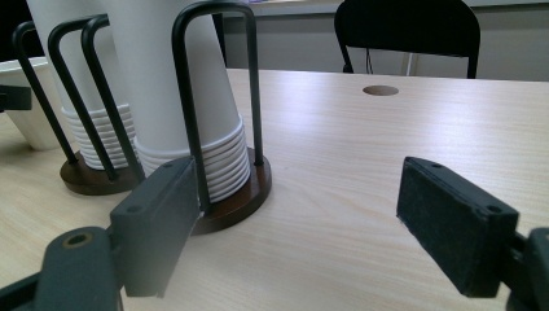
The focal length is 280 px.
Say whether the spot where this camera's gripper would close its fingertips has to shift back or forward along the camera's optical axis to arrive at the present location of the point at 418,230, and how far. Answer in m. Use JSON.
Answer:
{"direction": "back", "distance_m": 0.024}

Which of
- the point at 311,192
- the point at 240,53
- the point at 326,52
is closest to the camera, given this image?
the point at 311,192

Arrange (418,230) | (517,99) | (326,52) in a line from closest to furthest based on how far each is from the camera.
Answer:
(418,230), (517,99), (326,52)

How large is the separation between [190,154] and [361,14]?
2.864 feet

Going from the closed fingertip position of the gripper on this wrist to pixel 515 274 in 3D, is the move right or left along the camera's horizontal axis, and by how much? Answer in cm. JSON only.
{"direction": "right", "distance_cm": 4.5}

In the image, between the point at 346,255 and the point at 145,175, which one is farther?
the point at 145,175

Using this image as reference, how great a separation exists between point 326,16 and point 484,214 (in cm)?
152.5

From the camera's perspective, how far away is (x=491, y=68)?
3.926ft

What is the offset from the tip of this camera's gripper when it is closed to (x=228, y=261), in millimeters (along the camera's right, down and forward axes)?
(-35, 53, 51)

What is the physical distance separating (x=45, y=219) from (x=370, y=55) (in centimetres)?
146.2

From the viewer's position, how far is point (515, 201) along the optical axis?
188 millimetres

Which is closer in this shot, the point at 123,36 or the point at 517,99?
the point at 123,36

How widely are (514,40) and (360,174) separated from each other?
135.6 centimetres

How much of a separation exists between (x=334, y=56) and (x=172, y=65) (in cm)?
145.1

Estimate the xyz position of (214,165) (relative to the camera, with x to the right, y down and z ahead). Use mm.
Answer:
(-38, 6, 180)

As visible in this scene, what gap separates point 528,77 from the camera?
1154 millimetres

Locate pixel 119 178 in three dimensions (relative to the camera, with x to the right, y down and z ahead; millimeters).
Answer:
(-126, 18, 229)

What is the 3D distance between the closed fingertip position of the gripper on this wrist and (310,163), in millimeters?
138

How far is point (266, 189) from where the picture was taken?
20.8 centimetres

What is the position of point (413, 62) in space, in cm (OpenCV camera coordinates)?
(67.0, -44.5, 133.2)

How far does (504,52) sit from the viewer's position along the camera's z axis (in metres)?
1.155

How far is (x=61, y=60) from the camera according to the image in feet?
0.593

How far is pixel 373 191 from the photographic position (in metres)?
0.209

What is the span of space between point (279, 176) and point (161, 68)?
0.125 metres

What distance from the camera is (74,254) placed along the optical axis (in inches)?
2.27

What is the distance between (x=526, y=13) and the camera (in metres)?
1.075

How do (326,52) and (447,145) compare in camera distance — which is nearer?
(447,145)
